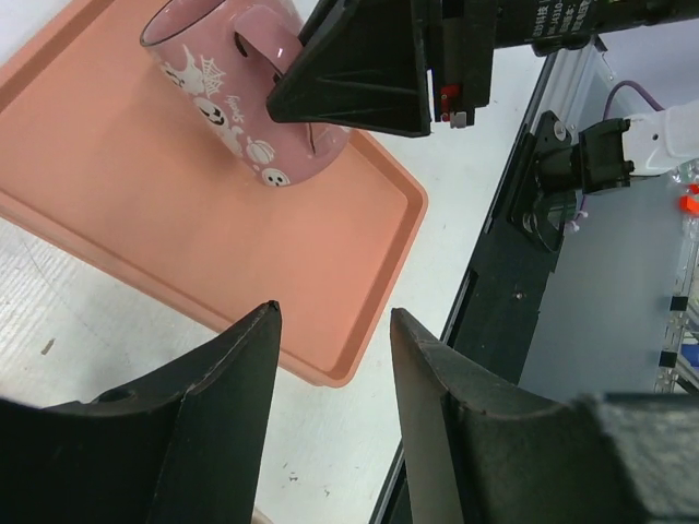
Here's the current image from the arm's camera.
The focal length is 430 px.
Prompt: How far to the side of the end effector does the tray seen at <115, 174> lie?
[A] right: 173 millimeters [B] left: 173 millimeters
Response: B

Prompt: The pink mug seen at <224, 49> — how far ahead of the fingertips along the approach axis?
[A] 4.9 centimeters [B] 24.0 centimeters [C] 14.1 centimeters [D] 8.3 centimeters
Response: C

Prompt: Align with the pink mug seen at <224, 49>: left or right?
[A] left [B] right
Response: A

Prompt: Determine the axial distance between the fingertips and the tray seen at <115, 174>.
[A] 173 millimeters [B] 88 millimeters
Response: A

